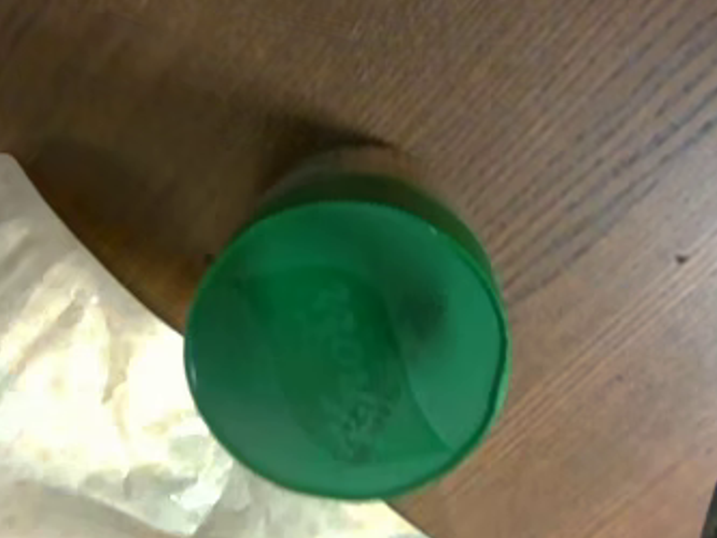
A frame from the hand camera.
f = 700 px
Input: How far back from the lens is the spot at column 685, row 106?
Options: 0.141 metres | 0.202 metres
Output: 0.202 metres
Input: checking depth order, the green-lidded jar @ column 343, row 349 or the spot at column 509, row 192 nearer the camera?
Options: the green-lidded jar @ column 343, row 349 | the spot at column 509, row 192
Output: the green-lidded jar @ column 343, row 349
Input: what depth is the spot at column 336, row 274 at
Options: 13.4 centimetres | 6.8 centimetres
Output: 13.4 centimetres
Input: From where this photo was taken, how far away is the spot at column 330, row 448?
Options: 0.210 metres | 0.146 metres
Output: 0.146 metres
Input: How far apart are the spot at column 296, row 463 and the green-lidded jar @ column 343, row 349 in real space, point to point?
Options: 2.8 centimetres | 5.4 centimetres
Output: 2.8 centimetres
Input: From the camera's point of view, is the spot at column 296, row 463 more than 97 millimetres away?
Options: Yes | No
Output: Yes
